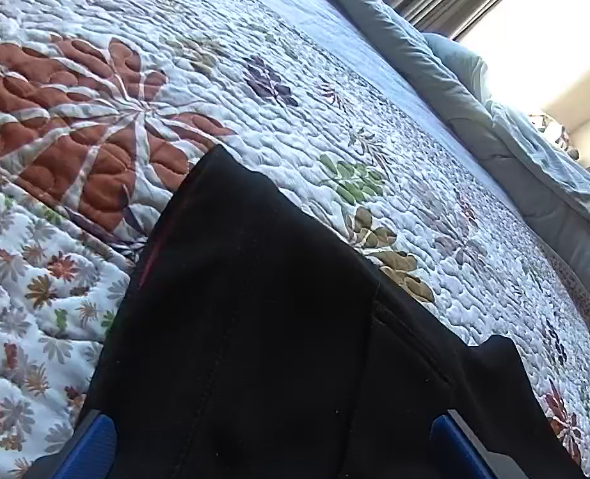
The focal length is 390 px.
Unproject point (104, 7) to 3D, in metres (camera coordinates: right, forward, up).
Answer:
(-0.158, 0.270, 0.211)

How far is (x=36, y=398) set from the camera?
0.333 feet

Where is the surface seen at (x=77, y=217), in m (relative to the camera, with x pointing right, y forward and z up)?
(-0.096, 0.156, 0.013)

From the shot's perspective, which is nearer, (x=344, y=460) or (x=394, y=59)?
(x=344, y=460)

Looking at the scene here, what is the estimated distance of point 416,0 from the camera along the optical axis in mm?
1578

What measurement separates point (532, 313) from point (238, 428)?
22.14 inches

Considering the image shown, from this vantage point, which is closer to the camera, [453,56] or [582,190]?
[582,190]

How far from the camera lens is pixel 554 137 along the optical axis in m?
1.741

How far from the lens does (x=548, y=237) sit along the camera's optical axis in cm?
89.6

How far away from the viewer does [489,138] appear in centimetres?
95.9

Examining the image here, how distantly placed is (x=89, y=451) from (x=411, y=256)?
31.0 cm

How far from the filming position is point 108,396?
108 millimetres

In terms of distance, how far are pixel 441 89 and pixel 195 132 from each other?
0.962 m

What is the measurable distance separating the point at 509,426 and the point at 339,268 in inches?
8.60

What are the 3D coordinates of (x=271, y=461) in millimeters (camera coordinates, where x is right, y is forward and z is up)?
(-8, 118, -75)

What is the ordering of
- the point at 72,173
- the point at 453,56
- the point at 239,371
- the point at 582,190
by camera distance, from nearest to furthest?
the point at 239,371 < the point at 72,173 < the point at 582,190 < the point at 453,56

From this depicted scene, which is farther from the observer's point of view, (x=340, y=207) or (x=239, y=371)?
(x=340, y=207)

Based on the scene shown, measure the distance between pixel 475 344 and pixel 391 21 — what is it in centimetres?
104.2

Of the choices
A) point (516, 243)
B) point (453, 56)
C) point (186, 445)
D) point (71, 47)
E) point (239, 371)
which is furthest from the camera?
point (453, 56)

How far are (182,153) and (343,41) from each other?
0.809 m

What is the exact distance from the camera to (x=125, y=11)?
0.286m

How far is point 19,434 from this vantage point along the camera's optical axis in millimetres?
90

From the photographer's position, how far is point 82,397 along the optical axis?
4.49 inches
